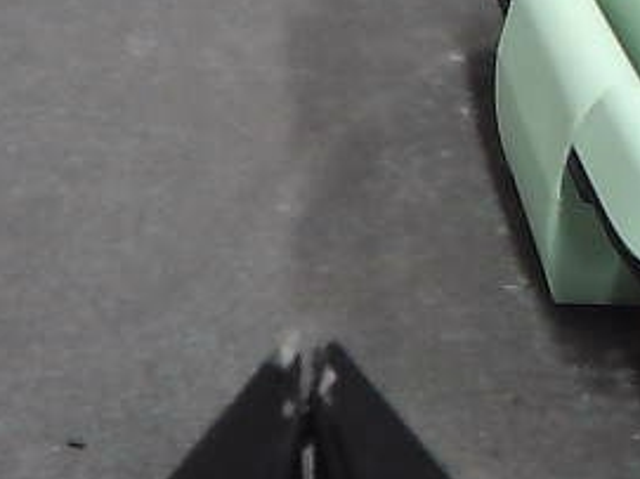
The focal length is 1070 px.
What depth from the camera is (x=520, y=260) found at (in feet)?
1.06

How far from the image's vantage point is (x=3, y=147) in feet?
1.13

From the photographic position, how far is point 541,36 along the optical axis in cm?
29.5

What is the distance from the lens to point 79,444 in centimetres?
25.9

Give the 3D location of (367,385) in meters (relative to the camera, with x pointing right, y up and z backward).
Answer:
(0.005, -0.015, -0.109)

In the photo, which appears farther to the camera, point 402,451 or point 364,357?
point 364,357

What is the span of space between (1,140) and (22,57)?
0.177 ft

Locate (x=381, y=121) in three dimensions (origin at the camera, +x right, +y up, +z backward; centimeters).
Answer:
(2.2, 4.2, -37.5)

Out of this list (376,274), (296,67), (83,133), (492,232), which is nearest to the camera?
(376,274)

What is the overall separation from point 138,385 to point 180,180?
0.09 m

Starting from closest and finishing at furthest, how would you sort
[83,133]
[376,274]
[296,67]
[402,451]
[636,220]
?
[402,451] < [636,220] < [376,274] < [83,133] < [296,67]

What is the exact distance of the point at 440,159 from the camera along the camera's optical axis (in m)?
0.36

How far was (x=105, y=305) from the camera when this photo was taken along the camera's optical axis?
0.966 ft

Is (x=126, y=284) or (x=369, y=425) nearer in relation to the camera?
(x=369, y=425)

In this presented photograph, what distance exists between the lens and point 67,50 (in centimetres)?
39.4

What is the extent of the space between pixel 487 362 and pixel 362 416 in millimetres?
194

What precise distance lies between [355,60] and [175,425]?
189 mm

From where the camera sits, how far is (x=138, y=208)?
1.072ft

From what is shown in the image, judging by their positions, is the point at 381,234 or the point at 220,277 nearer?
the point at 220,277

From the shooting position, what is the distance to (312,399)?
0.11m

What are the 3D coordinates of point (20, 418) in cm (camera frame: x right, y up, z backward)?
(-7.2, -4.3, -26.3)

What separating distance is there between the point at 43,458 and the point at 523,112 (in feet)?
0.52

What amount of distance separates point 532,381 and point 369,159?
0.10 m
